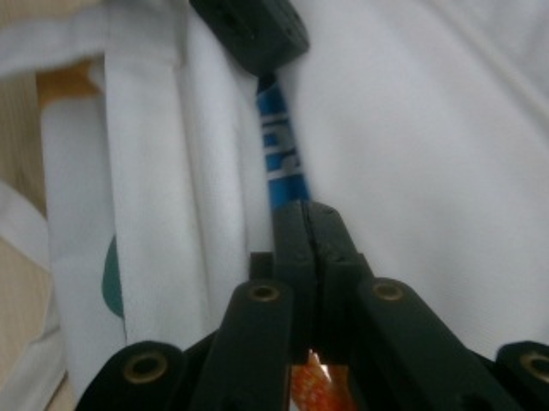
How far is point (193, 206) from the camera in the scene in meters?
0.125

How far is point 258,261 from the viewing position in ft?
0.284

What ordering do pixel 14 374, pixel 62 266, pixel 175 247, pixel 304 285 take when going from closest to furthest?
pixel 304 285
pixel 175 247
pixel 62 266
pixel 14 374

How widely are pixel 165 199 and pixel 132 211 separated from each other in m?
0.012

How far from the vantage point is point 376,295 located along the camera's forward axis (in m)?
0.068

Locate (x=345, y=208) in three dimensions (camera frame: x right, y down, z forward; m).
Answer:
(0.027, 0.001, 0.143)

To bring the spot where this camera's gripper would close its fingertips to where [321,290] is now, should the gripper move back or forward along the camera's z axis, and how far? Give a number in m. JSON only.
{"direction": "back", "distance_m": 0.035}

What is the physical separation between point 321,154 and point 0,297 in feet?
0.600

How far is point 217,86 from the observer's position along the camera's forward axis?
0.130 metres

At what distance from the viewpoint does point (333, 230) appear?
89 mm

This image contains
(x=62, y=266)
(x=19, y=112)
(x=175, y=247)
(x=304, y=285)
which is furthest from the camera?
(x=19, y=112)

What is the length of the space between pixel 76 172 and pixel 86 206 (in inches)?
0.64

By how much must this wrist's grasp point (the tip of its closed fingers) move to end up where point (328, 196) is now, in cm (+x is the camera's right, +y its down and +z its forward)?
(1.4, -1.0, 3.3)

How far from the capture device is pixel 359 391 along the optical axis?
0.227ft

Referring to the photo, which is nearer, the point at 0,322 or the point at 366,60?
the point at 366,60

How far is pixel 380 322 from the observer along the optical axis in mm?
61

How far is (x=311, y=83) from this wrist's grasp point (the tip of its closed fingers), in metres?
0.077

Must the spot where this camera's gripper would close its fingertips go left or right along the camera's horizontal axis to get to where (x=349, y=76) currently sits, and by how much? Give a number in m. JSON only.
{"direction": "right", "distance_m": 0.026}

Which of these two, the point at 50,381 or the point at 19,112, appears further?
the point at 19,112

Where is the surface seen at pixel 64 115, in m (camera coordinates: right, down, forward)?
(-0.094, -0.040, 0.164)

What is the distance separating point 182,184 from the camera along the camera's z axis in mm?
128

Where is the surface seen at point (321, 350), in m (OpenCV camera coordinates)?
(0.010, 0.030, 0.077)

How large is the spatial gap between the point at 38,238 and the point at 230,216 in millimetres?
142

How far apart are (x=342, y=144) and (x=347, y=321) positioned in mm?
94

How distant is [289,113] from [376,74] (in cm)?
4.4

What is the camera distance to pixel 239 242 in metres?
0.111

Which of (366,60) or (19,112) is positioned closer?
(366,60)
